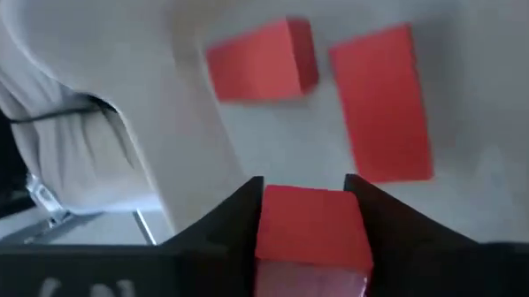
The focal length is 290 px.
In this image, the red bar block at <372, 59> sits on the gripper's right.
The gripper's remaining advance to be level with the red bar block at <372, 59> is 2.6 centimeters.
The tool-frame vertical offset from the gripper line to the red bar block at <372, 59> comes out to 4.5 centimeters up.
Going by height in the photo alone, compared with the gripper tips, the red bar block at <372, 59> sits higher.
